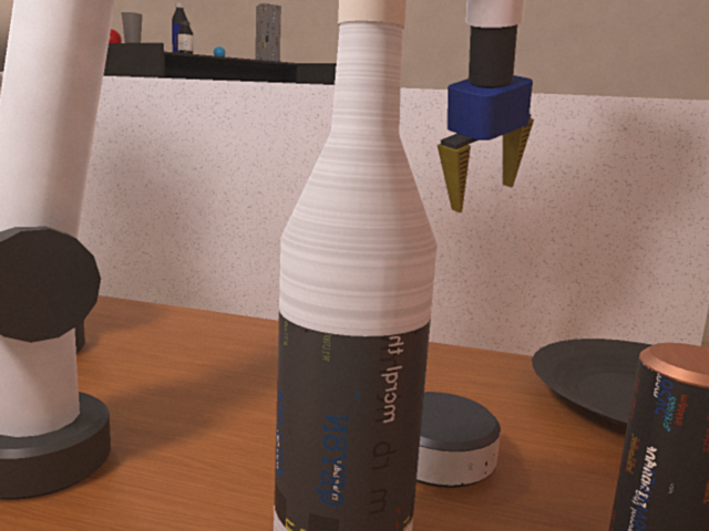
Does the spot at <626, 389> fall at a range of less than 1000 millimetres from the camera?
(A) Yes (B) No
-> (A)
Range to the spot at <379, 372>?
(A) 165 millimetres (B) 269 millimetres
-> (B)
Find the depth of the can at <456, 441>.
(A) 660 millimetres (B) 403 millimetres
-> (B)
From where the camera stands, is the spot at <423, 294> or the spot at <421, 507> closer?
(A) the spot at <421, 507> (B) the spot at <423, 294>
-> (B)
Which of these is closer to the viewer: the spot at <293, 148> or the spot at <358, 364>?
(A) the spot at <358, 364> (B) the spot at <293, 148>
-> (A)
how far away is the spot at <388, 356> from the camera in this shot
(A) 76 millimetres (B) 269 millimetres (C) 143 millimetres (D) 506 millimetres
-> (B)
